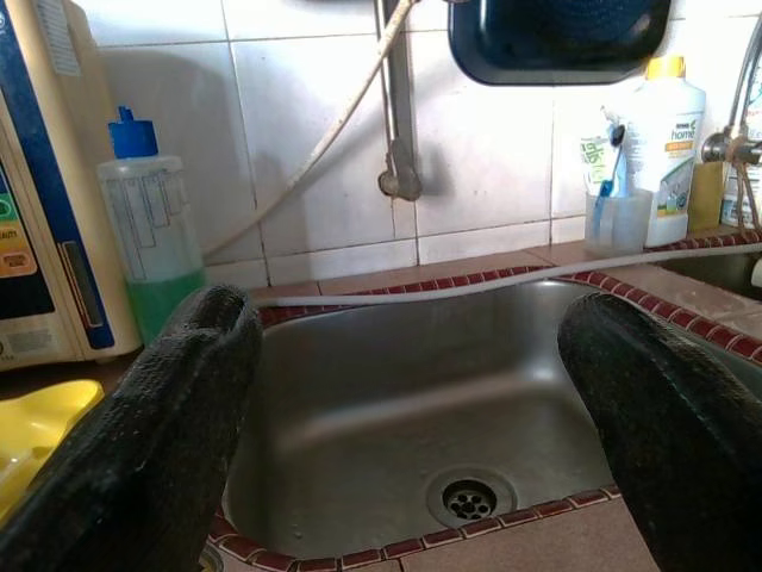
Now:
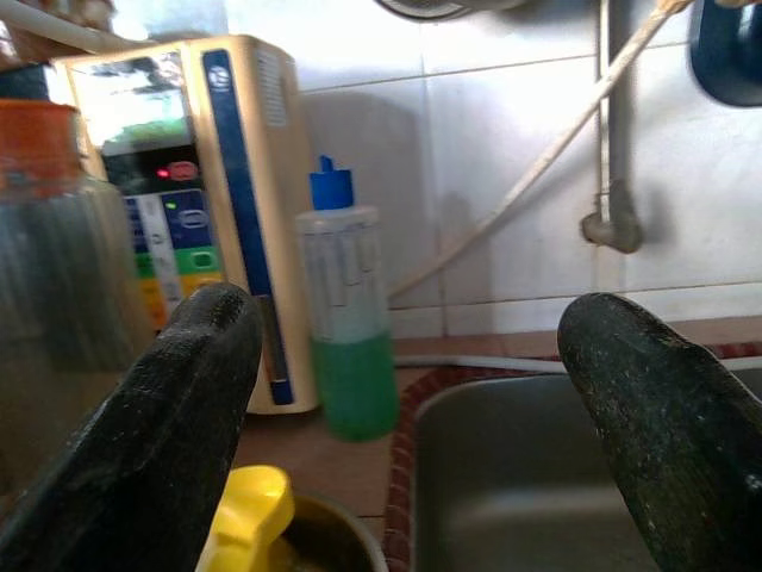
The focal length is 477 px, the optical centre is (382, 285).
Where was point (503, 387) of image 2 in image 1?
[318, 321]
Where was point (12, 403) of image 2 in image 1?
out of view
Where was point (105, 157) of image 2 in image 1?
out of view
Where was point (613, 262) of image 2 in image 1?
[408, 213]
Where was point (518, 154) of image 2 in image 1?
[320, 117]
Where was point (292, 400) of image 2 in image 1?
[112, 343]
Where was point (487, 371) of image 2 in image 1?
[305, 309]
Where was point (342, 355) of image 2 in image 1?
[157, 293]
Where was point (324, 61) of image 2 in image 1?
[122, 18]
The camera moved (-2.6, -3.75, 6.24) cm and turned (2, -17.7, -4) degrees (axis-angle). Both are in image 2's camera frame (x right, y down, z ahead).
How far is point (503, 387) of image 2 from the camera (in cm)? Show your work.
Match in image 1: (318, 321)
Lens distortion: small
Without the rotation = (318, 321) rotated by (-2, 17.7, 4) degrees = (464, 339)
Shift in y = 339 - 387 = -48 px
Pixels from centre = 339 - 285 = 54 px
Depth = (focal length * move down - pixels from centre * move ahead) / shift = (477 * (-3.75) - 54 * 6.24) / (-48) = (-1788.75 - 336.96) / (-48) = -2125.71 / (-48) = 44.3 cm
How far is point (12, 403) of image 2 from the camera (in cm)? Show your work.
Match in image 1: out of view, so can't triangulate
Depth by eye: about 25.4 cm
